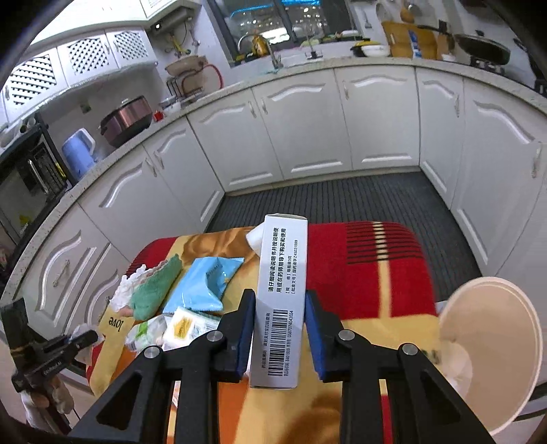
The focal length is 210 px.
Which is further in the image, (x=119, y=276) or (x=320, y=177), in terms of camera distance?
(x=320, y=177)

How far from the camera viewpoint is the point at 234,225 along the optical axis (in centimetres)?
126.9

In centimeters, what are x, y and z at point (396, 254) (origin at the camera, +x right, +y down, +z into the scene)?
(15.7, 1.6, 24.0)

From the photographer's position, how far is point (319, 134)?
1.088 meters

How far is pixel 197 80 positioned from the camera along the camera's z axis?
128.7 cm

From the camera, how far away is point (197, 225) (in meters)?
1.186

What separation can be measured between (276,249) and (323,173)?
126.6 centimetres

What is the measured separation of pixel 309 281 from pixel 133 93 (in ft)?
5.892

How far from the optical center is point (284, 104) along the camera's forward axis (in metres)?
0.976

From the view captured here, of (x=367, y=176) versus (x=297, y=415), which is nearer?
(x=297, y=415)

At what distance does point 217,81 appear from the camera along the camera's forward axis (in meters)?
1.301

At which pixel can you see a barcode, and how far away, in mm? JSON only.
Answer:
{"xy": [278, 343], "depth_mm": 106}

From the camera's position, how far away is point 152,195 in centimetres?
85.2

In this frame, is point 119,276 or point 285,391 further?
point 119,276

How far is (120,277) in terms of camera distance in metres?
0.653

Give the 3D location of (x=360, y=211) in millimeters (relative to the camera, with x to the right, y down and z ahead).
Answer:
(446, -163, 1041)

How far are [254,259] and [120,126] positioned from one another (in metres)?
1.107

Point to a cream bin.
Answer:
(496, 324)

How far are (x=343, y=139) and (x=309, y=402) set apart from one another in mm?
1245
